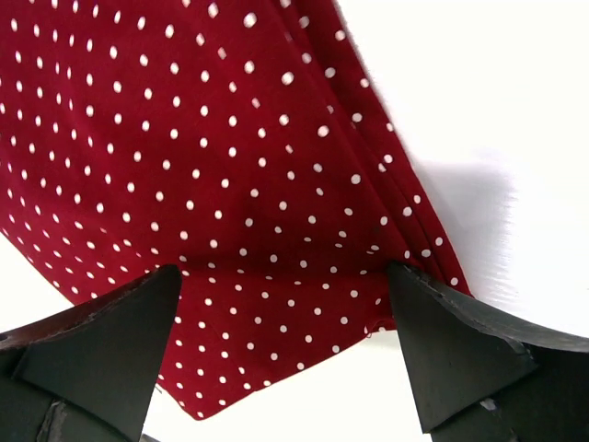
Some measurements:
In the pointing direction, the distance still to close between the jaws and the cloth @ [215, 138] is 39 mm.
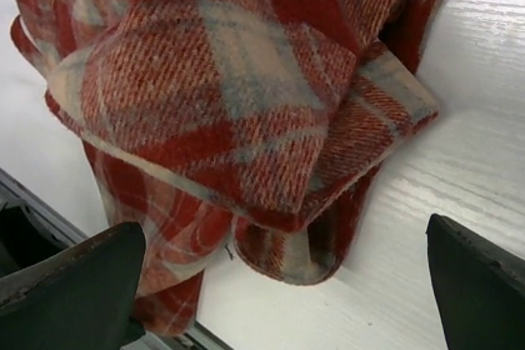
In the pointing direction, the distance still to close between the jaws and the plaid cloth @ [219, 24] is 51 mm.
